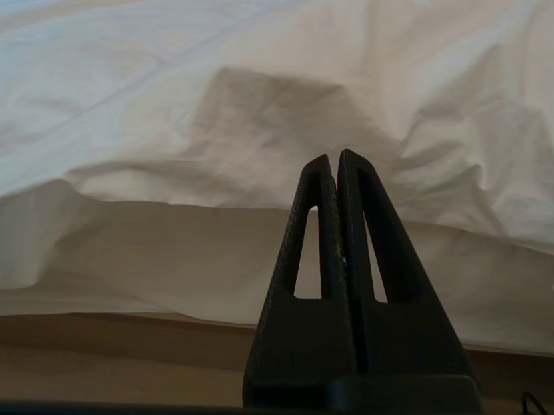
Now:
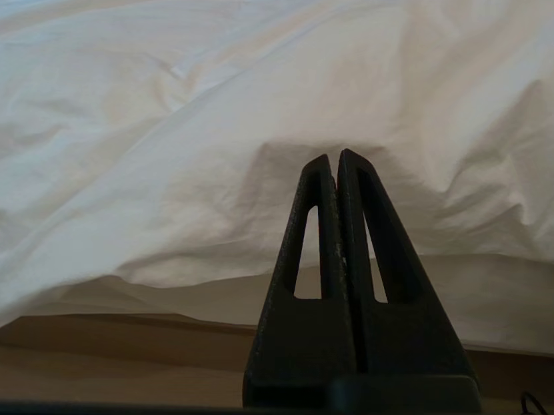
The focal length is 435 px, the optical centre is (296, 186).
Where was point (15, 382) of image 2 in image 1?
[15, 381]
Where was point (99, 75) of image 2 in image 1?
[99, 73]
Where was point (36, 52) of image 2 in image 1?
[37, 50]
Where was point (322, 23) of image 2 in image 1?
[324, 21]
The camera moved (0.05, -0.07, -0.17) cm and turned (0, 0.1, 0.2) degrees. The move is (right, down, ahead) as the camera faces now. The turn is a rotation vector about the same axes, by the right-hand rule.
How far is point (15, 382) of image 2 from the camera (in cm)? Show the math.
In image 1: (15, 381)
Lens distortion: small
Corrected for the turn = (15, 381) rotated by (0, -0.1, -0.2) degrees = (15, 382)
Disparity in x = 15 - 15 = 0 px, too small to triangulate
Depth: about 71.4 cm
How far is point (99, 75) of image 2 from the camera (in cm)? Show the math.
In image 1: (99, 73)
Lens distortion: small
Corrected for the turn = (99, 73) rotated by (0, -0.1, -0.2) degrees = (98, 74)
Disparity in x = 98 - 99 = -1 px, too small to triangulate
Depth: about 40.6 cm
